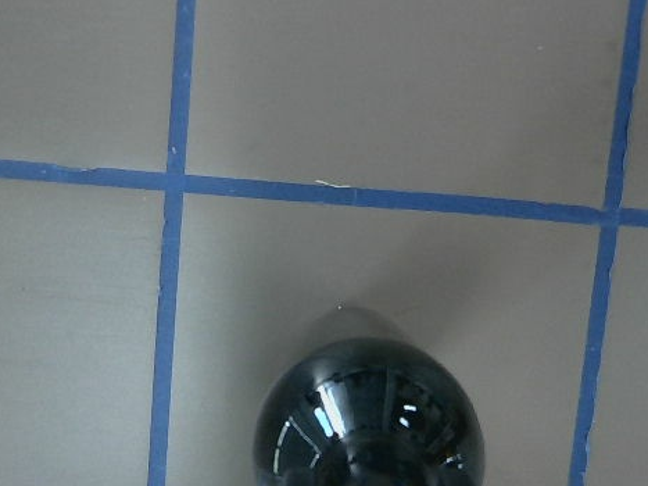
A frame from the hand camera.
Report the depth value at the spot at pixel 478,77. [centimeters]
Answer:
35
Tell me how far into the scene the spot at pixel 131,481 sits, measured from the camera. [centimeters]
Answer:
36
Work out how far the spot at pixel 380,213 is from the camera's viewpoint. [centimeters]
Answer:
35
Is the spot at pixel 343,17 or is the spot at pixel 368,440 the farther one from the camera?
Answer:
spot at pixel 343,17
